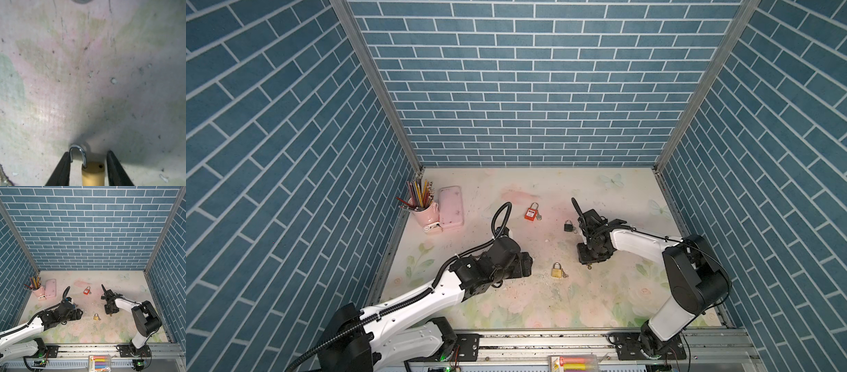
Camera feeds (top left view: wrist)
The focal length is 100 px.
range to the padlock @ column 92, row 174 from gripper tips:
1.4 centimeters.
